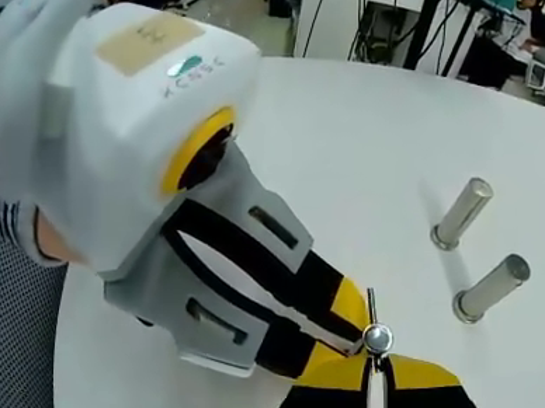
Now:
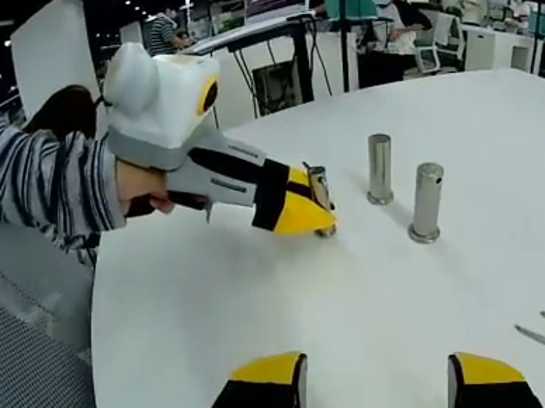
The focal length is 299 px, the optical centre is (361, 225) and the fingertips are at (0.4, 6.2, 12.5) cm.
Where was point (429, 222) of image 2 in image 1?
[480, 305]
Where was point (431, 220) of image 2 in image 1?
[483, 306]
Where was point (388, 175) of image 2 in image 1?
[466, 226]
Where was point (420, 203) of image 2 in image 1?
[485, 285]
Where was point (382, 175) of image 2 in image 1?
[461, 223]
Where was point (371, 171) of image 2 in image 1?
[452, 210]
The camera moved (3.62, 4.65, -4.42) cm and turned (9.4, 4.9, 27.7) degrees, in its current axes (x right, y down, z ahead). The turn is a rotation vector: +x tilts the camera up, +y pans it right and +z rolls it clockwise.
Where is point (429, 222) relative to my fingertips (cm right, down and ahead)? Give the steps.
In image 1: (480, 305)
Lens distortion: large, but it has little effect on this depth
With the camera's turn undone = (480, 305) rotated by (-9.4, -4.9, -27.7) degrees = (491, 294)
Shift in y = 294 − 222 = 72 px
Pixels from centre = 294 − 225 = 69 px
Depth = (focal length × move down − pixels from centre × move ahead) ÷ shift = (299 × 4.65 − 69 × (-4.42)) ÷ 72 = (1390.35 − (-304.98)) ÷ 72 = 1695.33 ÷ 72 = 23.5 cm
Right of the camera = (x − centre x) × depth ÷ focal length = (429 − 361) × 23.5 ÷ 299 = 5.3 cm
Down from the camera = (y − centre y) × depth ÷ focal length = (222 − 225) × 23.5 ÷ 299 = -0.2 cm
Offset = (right, down, depth) − fingertips = (5.3, -0.2, 23.5) − (0.4, 6.2, 12.5) = (4.9, -6.4, 11.0) cm
If I closed now, would that point be between the fingertips? no
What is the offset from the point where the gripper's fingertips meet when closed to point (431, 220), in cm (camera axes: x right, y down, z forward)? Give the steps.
In image 1: (483, 306)
Lens distortion: large, but it has little effect on this depth
With the camera's turn undone = (483, 306) rotated by (-9.4, -4.9, -27.7) degrees = (494, 293)
Shift in y = 293 − 220 = 73 px
Pixels from centre = 293 − 225 = 68 px
Depth = (focal length × move down − pixels from centre × move ahead) ÷ shift = (299 × 4.65 − 68 × (-4.42)) ÷ 73 = (1390.35 − (-300.56)) ÷ 73 = 1690.91 ÷ 73 = 23.2 cm
Right of the camera ≈ 5.6 cm
Down from the camera ≈ -0.3 cm
Offset = (right, down, depth) − fingertips = (5.6, -0.3, 23.2) − (0.4, 6.2, 12.5) = (5.2, -6.5, 10.7) cm
If I closed now, would that point be between the fingertips? no
